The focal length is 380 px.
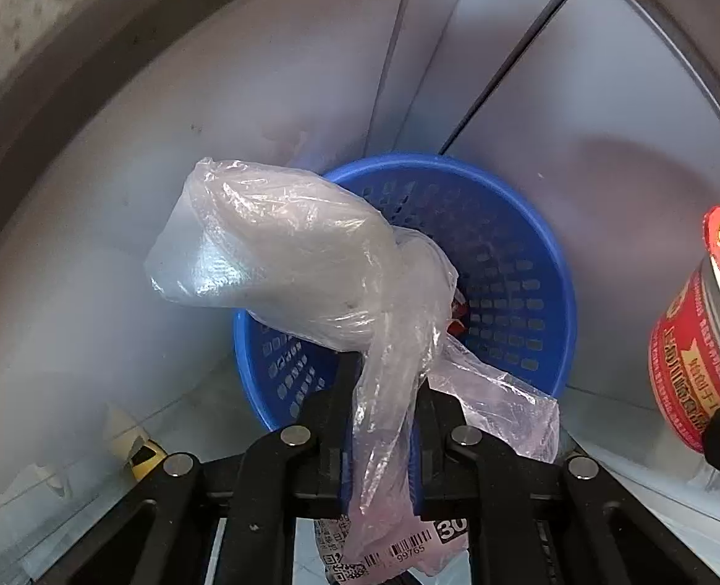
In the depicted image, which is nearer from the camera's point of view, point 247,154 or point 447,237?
point 247,154

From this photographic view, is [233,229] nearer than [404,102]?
Yes

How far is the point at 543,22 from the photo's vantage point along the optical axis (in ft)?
0.441

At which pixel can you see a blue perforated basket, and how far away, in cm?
(510, 252), 31.7 cm

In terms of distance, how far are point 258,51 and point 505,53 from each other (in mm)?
146

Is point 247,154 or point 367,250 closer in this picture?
point 367,250

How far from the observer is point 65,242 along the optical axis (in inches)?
3.77

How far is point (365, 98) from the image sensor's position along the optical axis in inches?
8.16

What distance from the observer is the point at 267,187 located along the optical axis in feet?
0.324

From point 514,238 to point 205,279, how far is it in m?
0.261

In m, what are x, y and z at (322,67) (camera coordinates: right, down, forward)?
(-0.017, -0.094, 0.139)

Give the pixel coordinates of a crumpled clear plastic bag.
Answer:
(293, 258)

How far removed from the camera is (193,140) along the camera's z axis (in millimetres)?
116

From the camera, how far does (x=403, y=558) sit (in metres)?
0.089

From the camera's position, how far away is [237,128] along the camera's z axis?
0.133 meters

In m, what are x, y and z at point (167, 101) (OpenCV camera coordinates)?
(-0.056, -0.053, 0.089)

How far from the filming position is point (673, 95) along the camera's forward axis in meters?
0.105

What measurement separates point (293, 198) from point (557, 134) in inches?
7.02

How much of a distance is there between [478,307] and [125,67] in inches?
15.67
